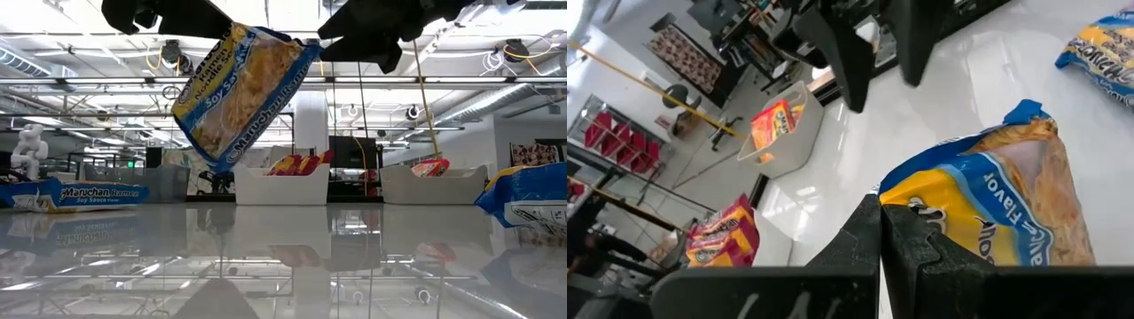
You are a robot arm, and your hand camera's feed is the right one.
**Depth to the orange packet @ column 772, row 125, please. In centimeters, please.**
It's about 58.8 cm away.

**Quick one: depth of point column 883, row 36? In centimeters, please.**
Roughly 64.3 cm from the viewpoint.

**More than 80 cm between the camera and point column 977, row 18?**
Nope

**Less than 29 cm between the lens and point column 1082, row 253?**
Yep

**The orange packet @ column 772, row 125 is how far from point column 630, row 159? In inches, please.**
~245.3 in

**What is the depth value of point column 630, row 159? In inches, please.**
Close to 210.4 in.

